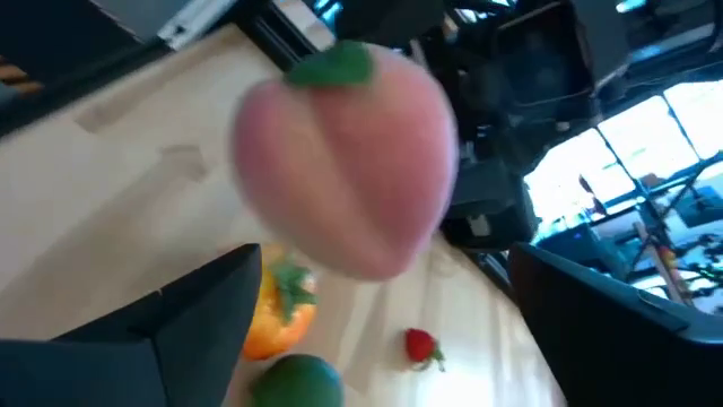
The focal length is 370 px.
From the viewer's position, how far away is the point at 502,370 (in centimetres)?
49.0

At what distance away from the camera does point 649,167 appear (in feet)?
11.856

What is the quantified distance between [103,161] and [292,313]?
166 millimetres

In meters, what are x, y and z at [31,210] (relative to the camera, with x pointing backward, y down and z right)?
(-0.210, 0.006, -0.188)

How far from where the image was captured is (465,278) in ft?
1.744

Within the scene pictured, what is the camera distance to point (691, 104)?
11.339ft

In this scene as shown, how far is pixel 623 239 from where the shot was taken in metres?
3.438

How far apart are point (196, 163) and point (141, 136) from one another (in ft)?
0.141

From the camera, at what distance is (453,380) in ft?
1.339

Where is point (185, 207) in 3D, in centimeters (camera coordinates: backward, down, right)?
(-27.8, 0.5, -13.1)

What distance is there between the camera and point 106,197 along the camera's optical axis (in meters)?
0.242

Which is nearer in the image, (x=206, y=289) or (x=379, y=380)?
(x=206, y=289)

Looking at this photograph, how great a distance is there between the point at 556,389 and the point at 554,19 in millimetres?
598

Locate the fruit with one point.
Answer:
[343,158]

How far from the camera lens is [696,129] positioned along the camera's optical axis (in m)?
3.421

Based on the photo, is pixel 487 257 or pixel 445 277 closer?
pixel 445 277

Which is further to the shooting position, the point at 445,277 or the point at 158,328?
the point at 445,277

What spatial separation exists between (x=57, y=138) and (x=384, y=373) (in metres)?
0.315
